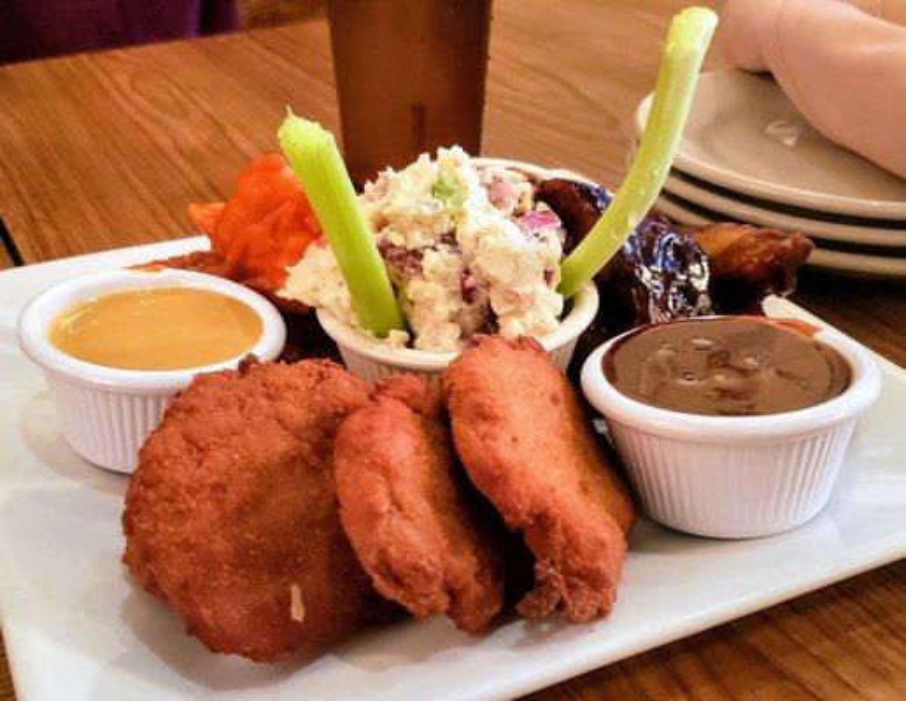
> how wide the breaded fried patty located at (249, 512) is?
6.8 cm
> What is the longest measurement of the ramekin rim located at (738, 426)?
7.1 cm
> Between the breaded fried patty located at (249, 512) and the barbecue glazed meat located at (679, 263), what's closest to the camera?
the breaded fried patty
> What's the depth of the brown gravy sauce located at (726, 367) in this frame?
44.8 cm
